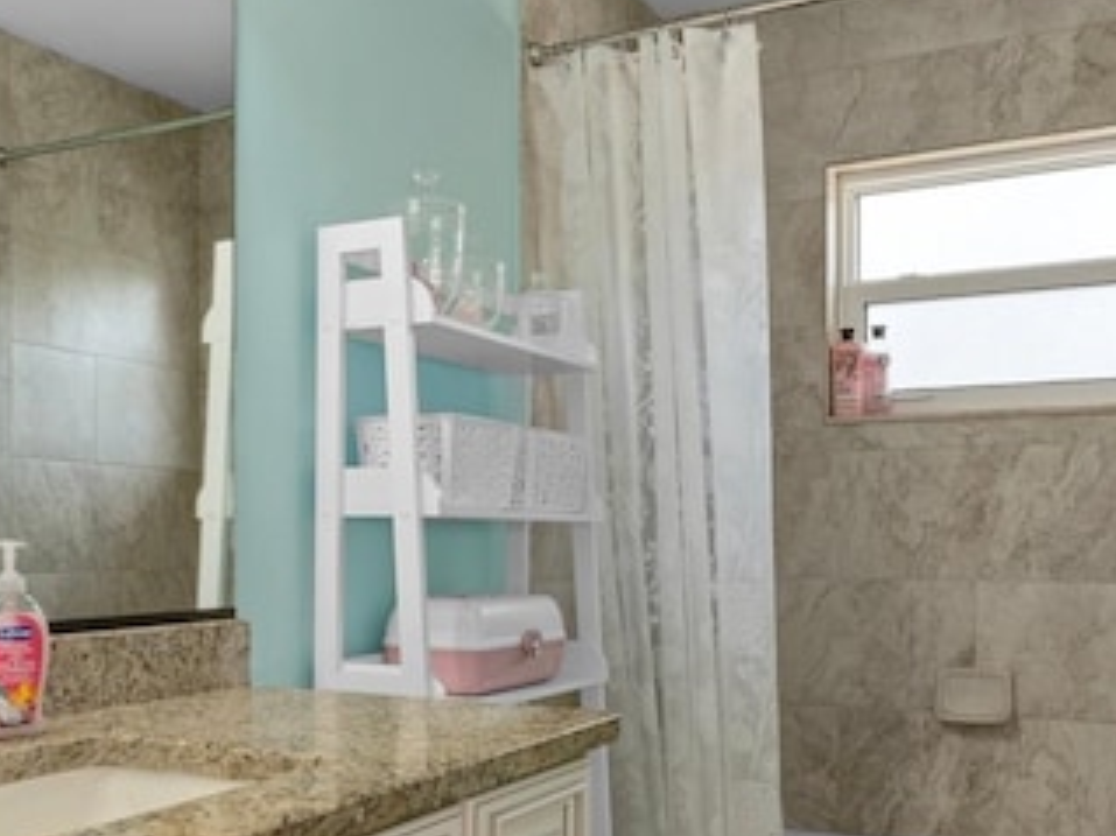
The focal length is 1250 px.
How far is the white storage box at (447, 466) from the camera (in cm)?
195.2
